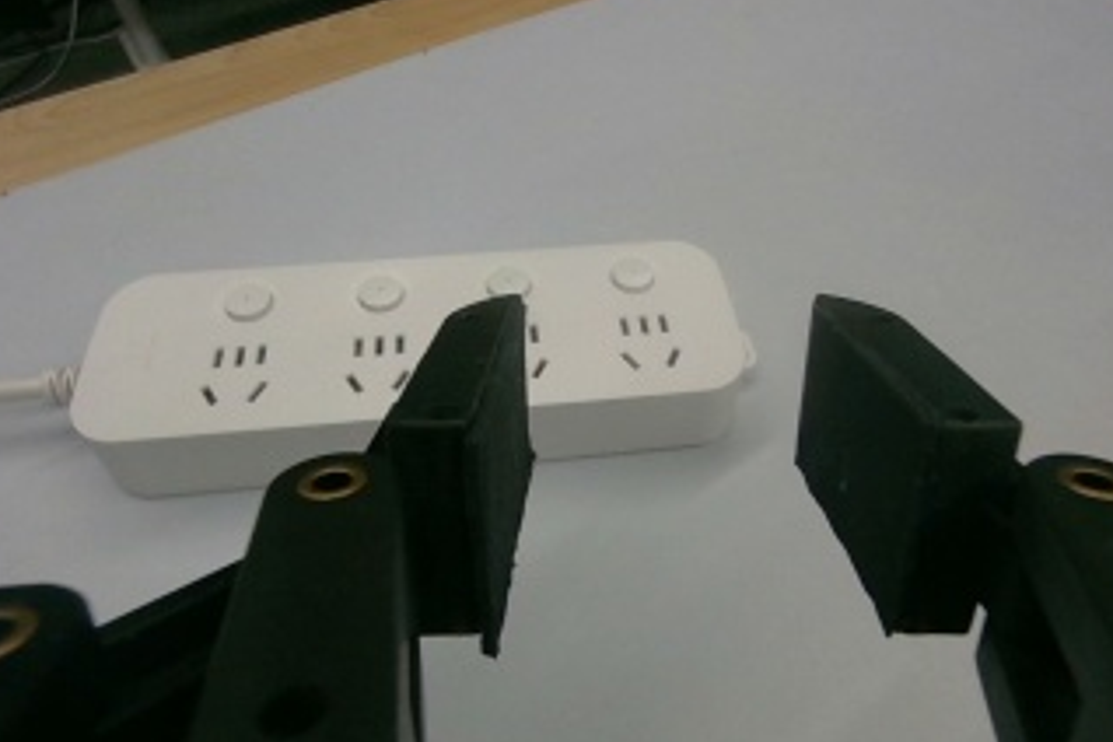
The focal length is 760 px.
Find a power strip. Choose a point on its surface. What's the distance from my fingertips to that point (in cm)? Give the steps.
Where the fingertips would meet: pixel (680, 405), depth ≈ 11.2 cm
Power strip: pixel (250, 365), depth ≈ 23.1 cm
Forward = object depth − fingertip depth = 23.1 − 11.2 = 11.9 cm
Right of the fingertips ≈ -12.0 cm
Down from the fingertips ≈ -1.0 cm
Distance = √(forward² + right² + down²) = √(11.9² + (-12.0)² + (-1.0)²) = 16.9 cm
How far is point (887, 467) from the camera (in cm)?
8.6
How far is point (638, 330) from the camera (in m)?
0.250
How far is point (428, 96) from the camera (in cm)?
37.7
